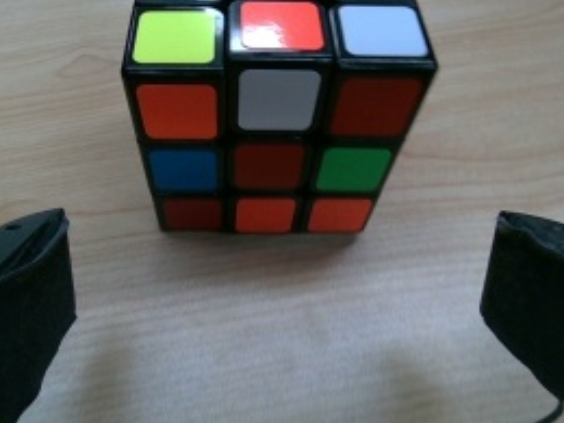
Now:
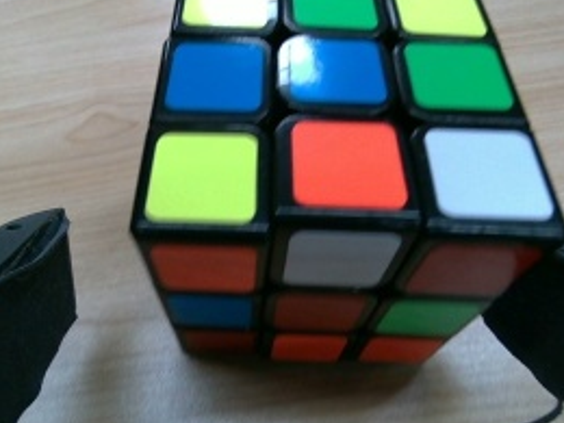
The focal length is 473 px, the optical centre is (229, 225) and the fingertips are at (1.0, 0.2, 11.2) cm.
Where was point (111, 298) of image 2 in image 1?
[101, 194]
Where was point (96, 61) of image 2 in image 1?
[80, 13]
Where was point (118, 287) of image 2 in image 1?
[106, 186]
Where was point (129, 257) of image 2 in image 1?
[114, 162]
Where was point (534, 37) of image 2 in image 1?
out of view
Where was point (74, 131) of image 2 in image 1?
[63, 68]
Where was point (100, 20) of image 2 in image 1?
out of view
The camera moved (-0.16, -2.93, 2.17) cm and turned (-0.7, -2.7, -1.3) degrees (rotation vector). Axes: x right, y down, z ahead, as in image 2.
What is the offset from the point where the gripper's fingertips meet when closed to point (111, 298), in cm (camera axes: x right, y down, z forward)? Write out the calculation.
Match in image 1: (101, 194)
Lens distortion: small
Corrected for the turn = (101, 194) rotated by (0.7, 2.7, 1.3) degrees = (125, 186)
Shift in y = 186 − 298 = -112 px
Pixels from centre = 186 − 225 = -39 px
Depth = (focal length × move down − pixels from centre × move ahead) / shift = (473 × (-2.93) − (-39) × 2.17) / (-112) = (-1385.89 − (-84.63)) / (-112) = -1301.26 / (-112) = 11.6 cm
Right of the camera = (x − centre x) × depth / focal length = (111 − 229) × 11.6 / 473 = -2.9 cm
Down from the camera = (y − centre y) × depth / focal length = (298 − 225) × 11.6 / 473 = 1.8 cm
Offset = (right, down, depth) − fingertips = (-2.9, 1.8, 11.6) − (1.0, 0.2, 11.2) = (-3.9, 1.6, 0.4) cm
Between the fingers? maybe
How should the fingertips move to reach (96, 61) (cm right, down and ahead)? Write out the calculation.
Match in image 1: (80, 13)
Lens distortion: small
Corrected for the turn = (80, 13) rotated by (0.7, 2.7, 1.3) degrees = (108, 6)
Shift in y = 6 − 61 = -55 px
Pixels from centre = 6 − 225 = -219 px
Depth = (focal length × move down − pixels from centre × move ahead) / shift = (473 × (-2.93) − (-219) × 2.17) / (-55) = (-1385.89 − (-475.23)) / (-55) = -910.66 / (-55) = 16.6 cm
Right of the camera = (x − centre x) × depth / focal length = (96 − 229) × 16.6 / 473 = -4.7 cm
Down from the camera = (y − centre y) × depth / focal length = (61 − 225) × 16.6 / 473 = -5.8 cm
Offset = (right, down, depth) − fingertips = (-4.7, -5.8, 16.6) − (1.0, 0.2, 11.2) = (-5.7, -6.0, 5.4) cm
Between the fingers? no
